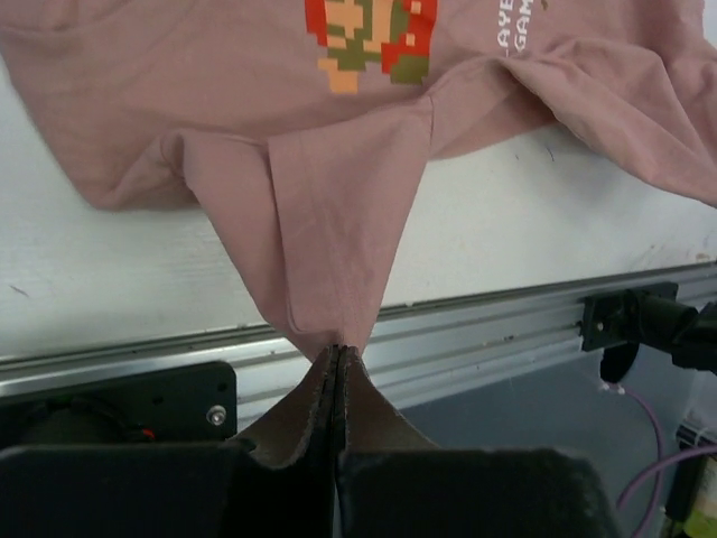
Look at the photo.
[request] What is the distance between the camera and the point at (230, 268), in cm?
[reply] That's 28.8 cm.
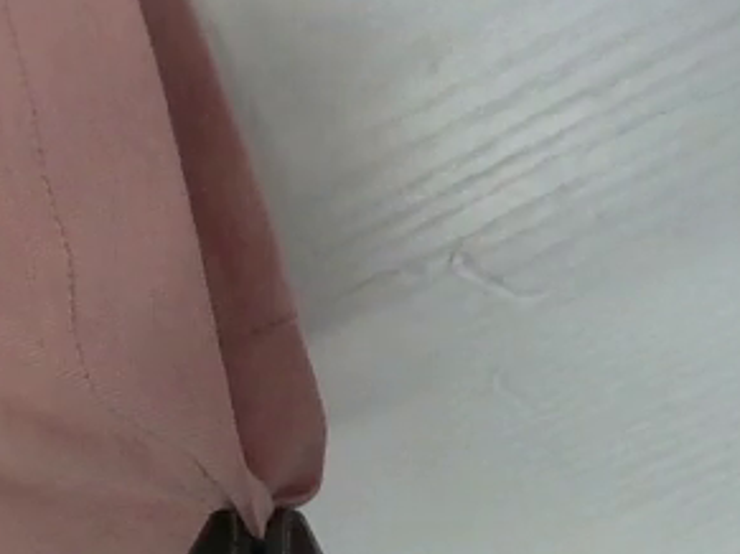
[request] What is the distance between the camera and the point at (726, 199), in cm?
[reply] That's 18.5 cm.
